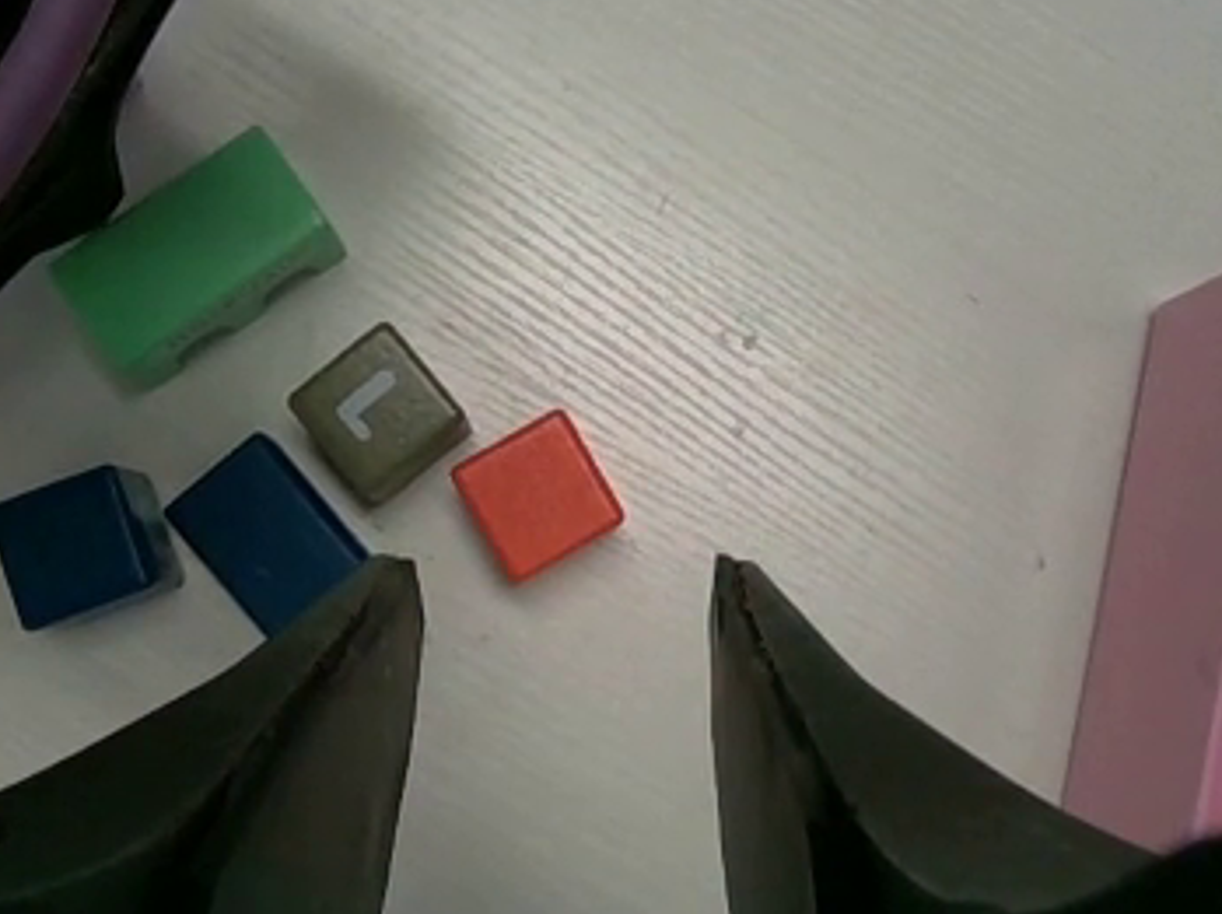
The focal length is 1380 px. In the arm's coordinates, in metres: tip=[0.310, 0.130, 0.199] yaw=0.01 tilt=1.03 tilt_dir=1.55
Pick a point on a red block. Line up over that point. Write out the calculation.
Red block: pixel (537, 492)
Spot straight below the gripper: (557, 616)
Error right in the image ≈ -0.005 m
Error up in the image ≈ 0.027 m
Image right, in the arm's axes = (cos(yaw), sin(yaw)) = (cos(0.01), sin(0.01)) = (1.000, 0.010)
Image up, in the arm's axes = (-sin(yaw), cos(yaw)) = (-0.010, 1.000)
Move = error right * image right + error up * image up = -0.005 * (1.000, 0.010) + 0.027 * (-0.010, 1.000) = (-0.005, 0.027) m
Goal = tip + move = (0.310, 0.130) + (-0.005, 0.027) = (0.305, 0.157) m
Distance to move = sqrt((-0.005)^2 + 0.027^2) = 0.027 m
Lined up already (within 0.02 m)? 0.027 >= 0.02, so no
